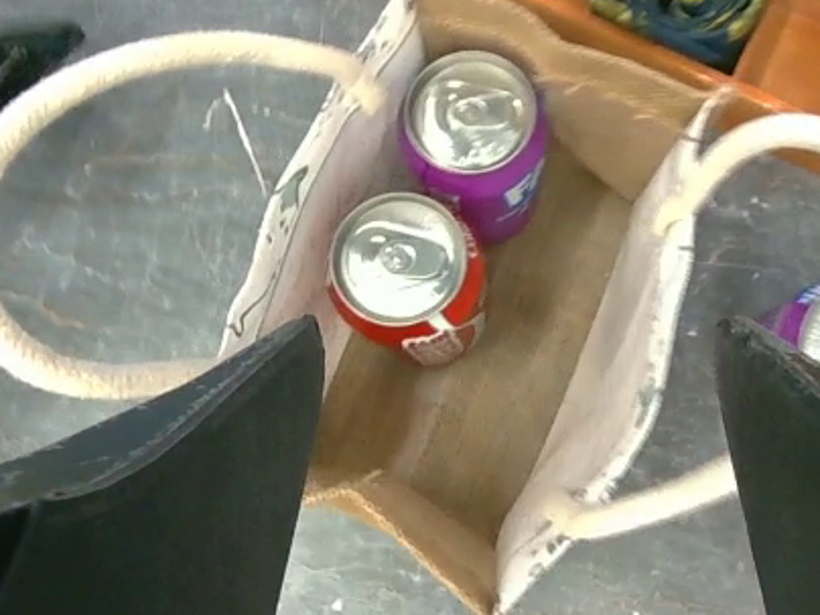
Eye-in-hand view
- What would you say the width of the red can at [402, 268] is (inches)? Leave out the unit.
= 2.4
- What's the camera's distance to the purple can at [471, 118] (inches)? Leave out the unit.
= 12.8
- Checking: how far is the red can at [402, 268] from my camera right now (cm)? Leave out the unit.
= 31.1
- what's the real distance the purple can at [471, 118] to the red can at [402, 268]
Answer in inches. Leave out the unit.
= 2.7
